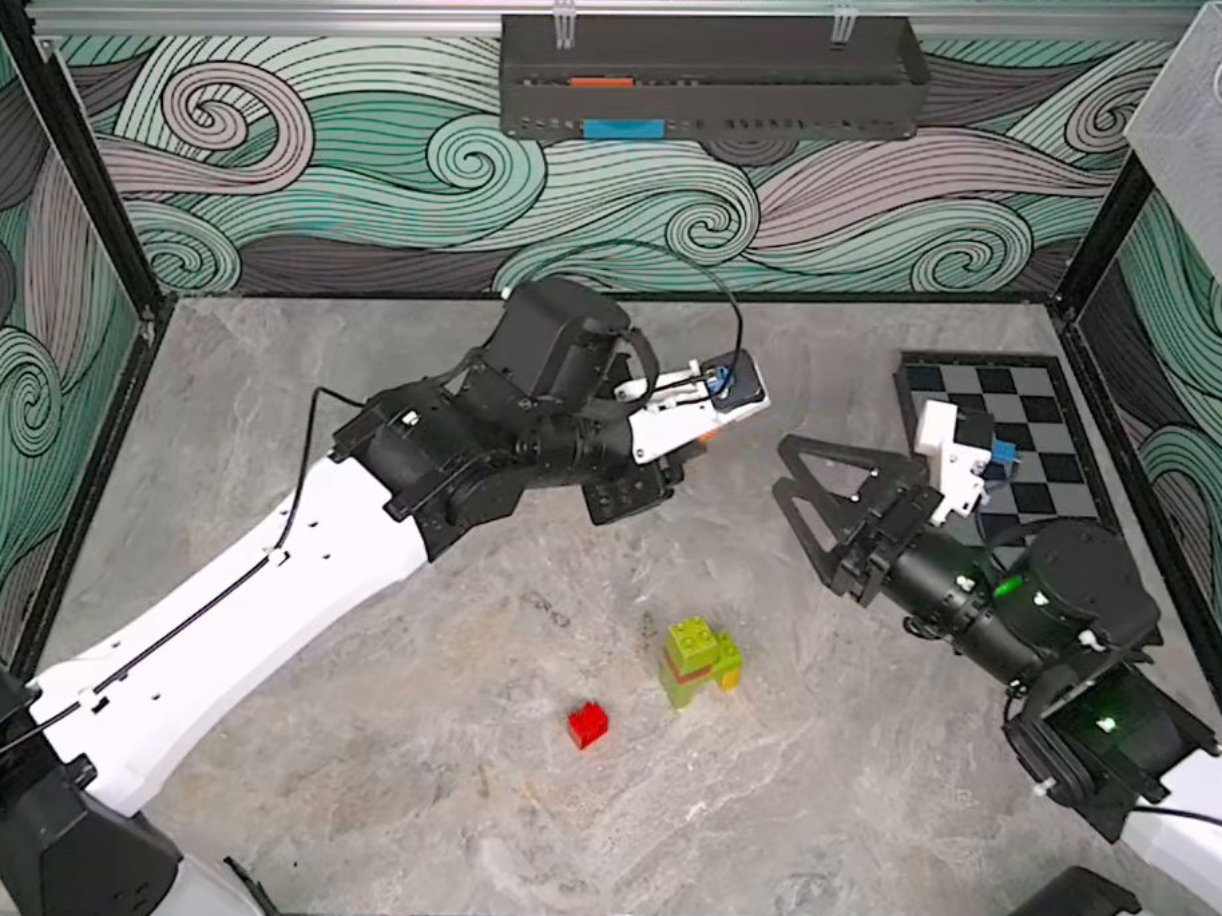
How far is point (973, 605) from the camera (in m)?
0.600
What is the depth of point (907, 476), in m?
0.597
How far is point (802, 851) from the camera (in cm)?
81.8
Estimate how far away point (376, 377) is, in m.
1.165
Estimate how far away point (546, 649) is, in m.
0.936
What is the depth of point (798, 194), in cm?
117.0
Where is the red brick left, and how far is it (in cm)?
(588, 725), 86.5 cm
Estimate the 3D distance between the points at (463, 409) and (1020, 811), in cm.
64.6
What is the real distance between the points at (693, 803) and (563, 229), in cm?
66.6
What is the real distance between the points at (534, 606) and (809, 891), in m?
0.346
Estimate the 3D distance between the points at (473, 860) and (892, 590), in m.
0.437
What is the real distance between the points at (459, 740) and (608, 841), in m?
0.158
